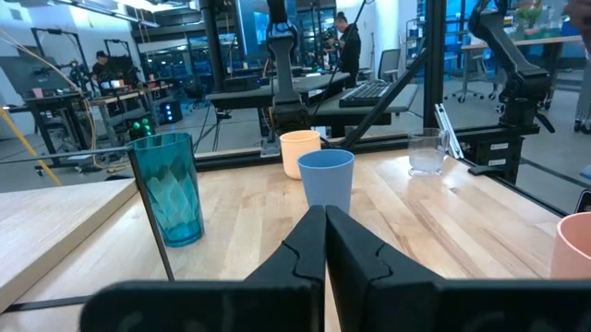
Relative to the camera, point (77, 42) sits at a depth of 4.4 m.
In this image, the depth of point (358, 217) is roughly 0.5 m.
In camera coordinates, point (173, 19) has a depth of 5.0 m.
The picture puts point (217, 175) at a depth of 0.7 m.
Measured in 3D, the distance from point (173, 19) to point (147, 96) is 1.4 m.
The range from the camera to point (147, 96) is 5.1 m.
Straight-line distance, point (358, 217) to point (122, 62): 5.5 m.
